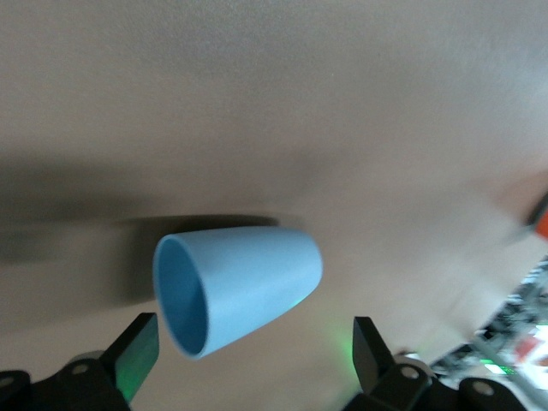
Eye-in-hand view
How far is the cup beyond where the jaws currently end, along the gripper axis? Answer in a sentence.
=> Ignoring sideways offset, the cup is ahead of the fingertips along the gripper's axis by 0.3 inches.
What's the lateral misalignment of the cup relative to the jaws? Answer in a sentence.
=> The lateral offset of the cup from the gripper fingertips is 0.6 inches to the left.
